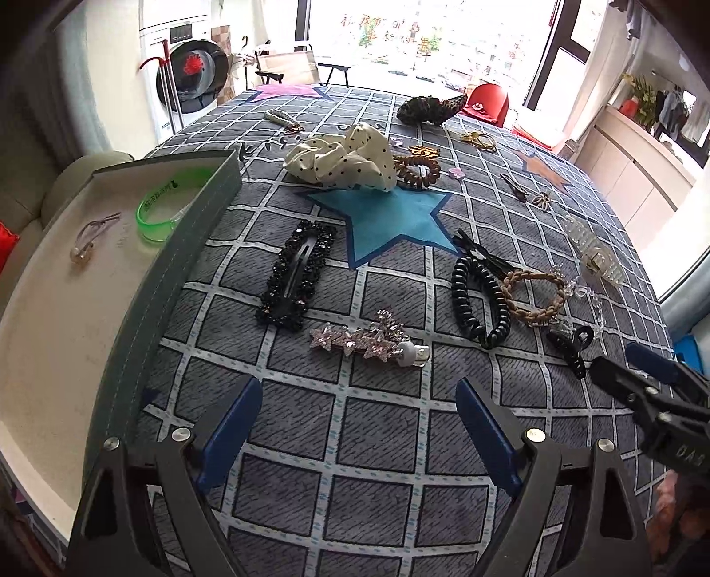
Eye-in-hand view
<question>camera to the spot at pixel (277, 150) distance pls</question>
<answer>24.7cm.</answer>
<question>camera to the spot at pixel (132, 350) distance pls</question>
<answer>10.1cm.</answer>
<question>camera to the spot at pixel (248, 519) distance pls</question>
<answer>8.9cm.</answer>
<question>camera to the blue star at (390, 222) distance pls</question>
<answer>19.9cm.</answer>
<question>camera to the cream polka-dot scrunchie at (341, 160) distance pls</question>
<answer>17.6cm.</answer>
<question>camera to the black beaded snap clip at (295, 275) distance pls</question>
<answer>15.7cm.</answer>
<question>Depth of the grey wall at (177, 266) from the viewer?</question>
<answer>13.7cm.</answer>
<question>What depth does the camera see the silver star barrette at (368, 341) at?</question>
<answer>13.8cm.</answer>
